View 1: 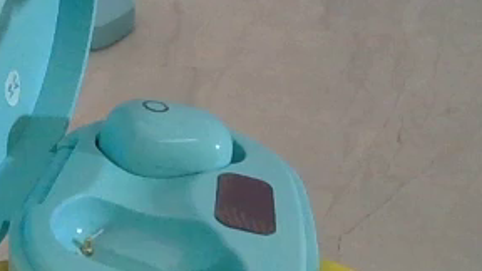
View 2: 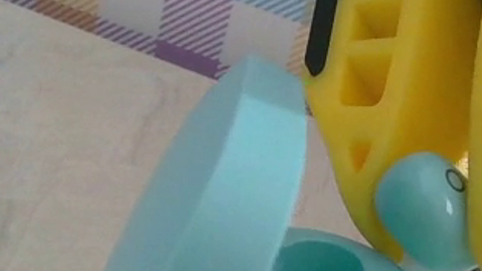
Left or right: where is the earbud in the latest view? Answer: right
